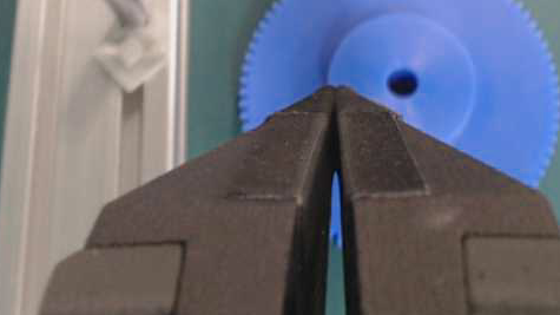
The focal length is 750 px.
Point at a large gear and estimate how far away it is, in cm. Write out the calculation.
Location: (412, 27)
Edge pixels: (258, 25), (558, 84)
Apparent span = sqrt((558 - 258)^2 + (84 - 25)^2) = 306 px
Physical span ≈ 11.7 cm
Distance from the camera = focal length * physical span / apparent span = 750 * 11.7 / 306 = 28.7 cm
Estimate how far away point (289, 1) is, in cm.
29.6
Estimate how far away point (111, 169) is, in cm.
26.0
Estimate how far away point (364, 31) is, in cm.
28.2
